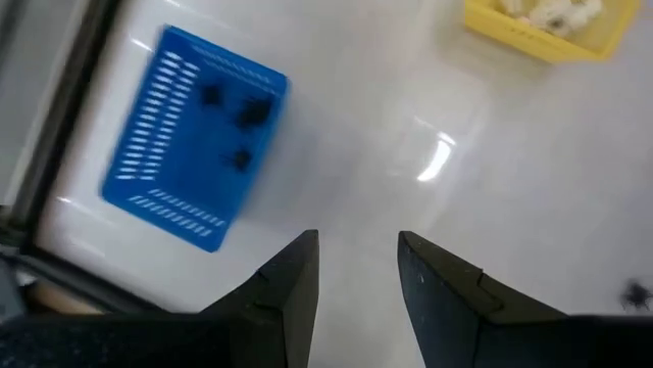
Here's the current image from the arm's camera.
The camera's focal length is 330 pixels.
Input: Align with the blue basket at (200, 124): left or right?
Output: left
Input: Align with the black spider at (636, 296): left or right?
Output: right
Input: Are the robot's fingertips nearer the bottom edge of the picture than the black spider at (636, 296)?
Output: no
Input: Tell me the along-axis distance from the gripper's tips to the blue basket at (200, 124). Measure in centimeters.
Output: 21.7 cm
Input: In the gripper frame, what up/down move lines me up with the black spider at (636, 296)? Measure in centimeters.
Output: down: 13.5 cm
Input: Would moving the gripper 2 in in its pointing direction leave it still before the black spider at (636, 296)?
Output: yes
